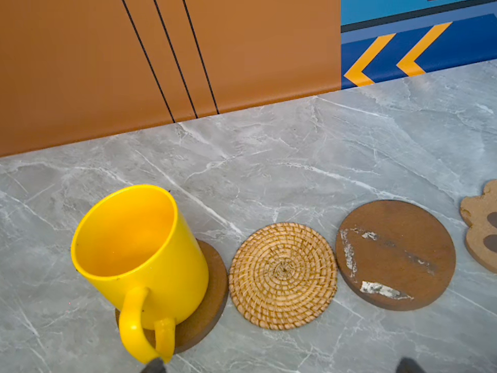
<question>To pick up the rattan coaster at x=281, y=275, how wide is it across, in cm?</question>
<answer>Looks like 10.4cm.</answer>
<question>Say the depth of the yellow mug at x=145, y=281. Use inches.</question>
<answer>Approximately 9.6in.</answer>
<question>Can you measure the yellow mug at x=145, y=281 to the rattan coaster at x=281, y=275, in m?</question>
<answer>About 0.134m.</answer>
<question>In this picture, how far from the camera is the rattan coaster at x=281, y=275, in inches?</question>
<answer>About 13.2in.</answer>
